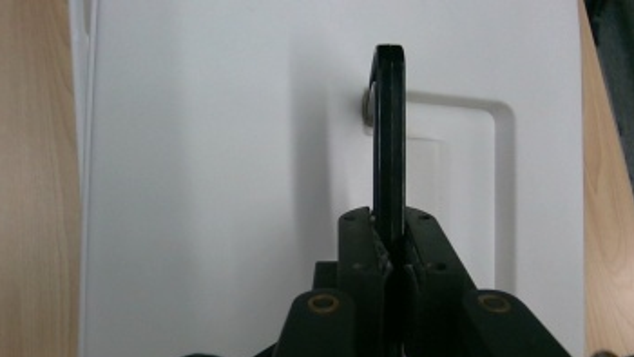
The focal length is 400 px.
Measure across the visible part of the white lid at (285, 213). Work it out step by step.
Real size ≈ 23.2 cm
Edge pixels: (85, 217), (582, 208)
Size in the image = √((582 - 85)² + (217 - 208)²) = 497 px
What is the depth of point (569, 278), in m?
0.21
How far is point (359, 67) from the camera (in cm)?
18.0
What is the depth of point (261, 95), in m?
0.17
